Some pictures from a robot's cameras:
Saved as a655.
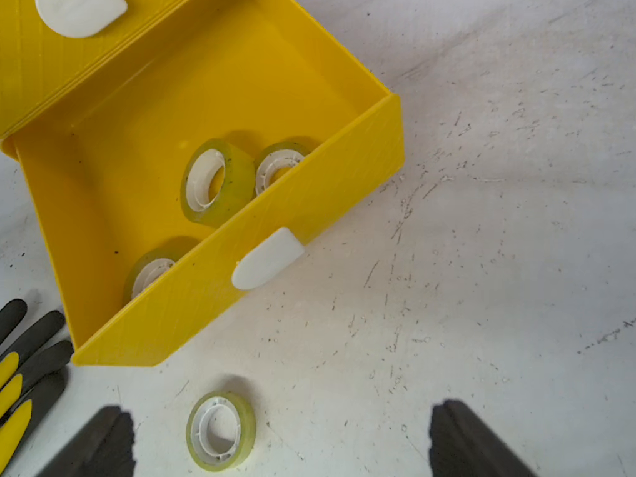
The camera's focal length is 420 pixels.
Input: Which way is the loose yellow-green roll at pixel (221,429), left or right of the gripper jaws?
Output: left
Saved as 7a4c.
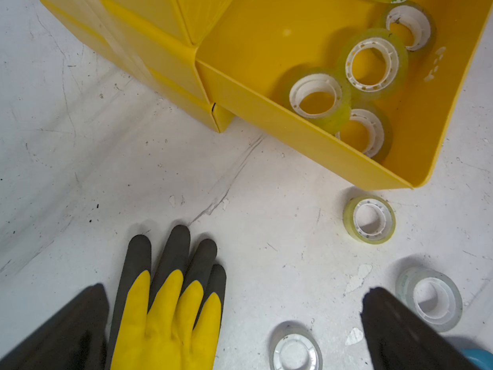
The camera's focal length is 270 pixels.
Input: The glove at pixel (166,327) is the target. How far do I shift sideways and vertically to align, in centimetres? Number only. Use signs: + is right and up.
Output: -6.2, -14.3
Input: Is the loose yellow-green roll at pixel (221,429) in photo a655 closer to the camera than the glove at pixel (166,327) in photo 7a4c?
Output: No.
